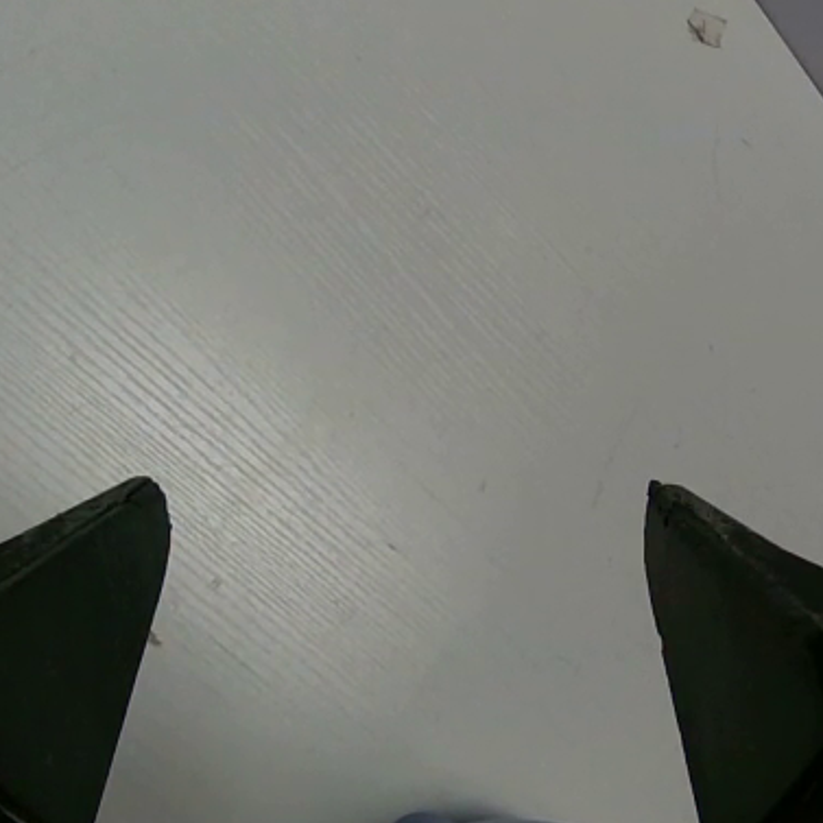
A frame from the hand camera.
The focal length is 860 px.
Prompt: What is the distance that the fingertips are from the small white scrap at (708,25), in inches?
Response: 17.5in

